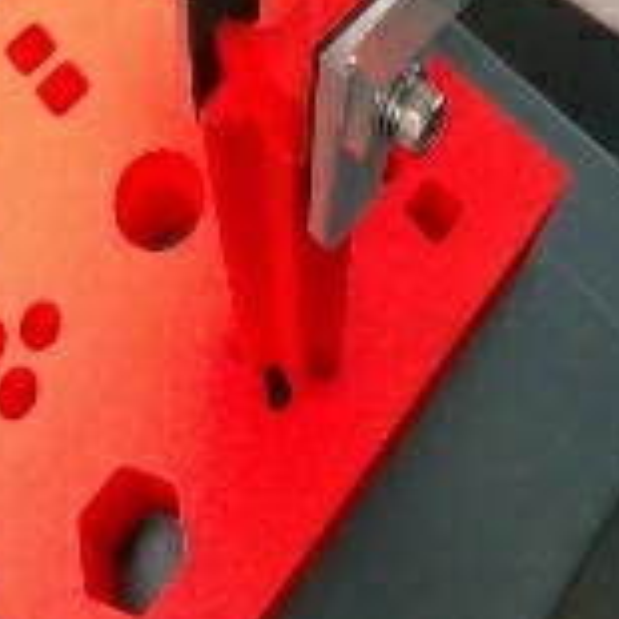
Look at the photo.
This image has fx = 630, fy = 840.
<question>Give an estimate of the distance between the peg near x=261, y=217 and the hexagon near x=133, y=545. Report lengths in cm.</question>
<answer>Roughly 13.3 cm.</answer>
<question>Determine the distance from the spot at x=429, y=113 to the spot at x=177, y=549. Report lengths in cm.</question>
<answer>Roughly 17.9 cm.</answer>
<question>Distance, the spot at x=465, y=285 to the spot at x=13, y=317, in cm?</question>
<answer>Roughly 16.4 cm.</answer>
